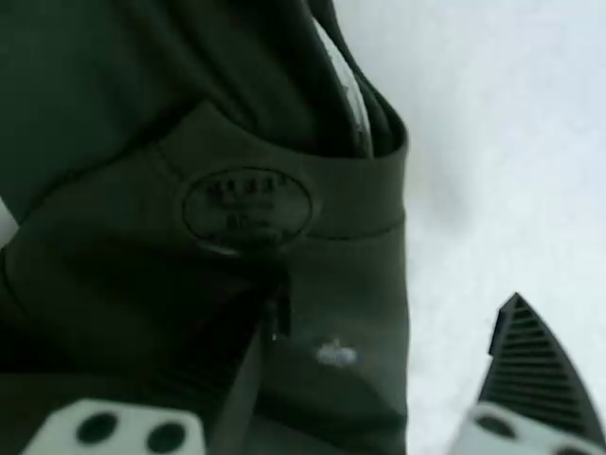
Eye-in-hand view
What's the depth of the spot at (260, 125) in this frame, in cm?
11.4 cm

What's the depth of the spot at (453, 313) in this frame, in cm?
14.1 cm

What's the depth of the spot at (98, 149) in this frame, in cm?
11.8 cm

What's the depth of the spot at (525, 81) in this frame, in cm?
12.9 cm

What's the depth of the spot at (584, 364) in this frame, in cm?
14.6 cm

